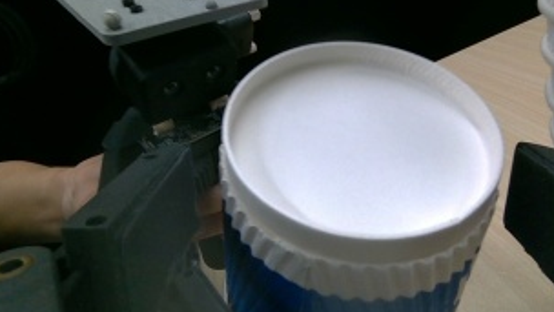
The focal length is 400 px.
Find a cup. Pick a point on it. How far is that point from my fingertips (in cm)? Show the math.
Where the fingertips would meet: at (345, 161), depth ≈ 11.2 cm
Cup: at (361, 159), depth ≈ 8.3 cm
Forward = object depth − fingertip depth = 8.3 − 11.2 = -2.9 cm
Right of the fingertips ≈ 0.1 cm
Down from the fingertips ≈ -0.2 cm
Straight-line distance = √(forward² + right² + down²) = √((-2.9)² + 0.1² + (-0.2)²) = 2.9 cm
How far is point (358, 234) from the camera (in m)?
0.07
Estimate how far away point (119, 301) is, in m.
0.06
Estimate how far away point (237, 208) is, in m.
0.08
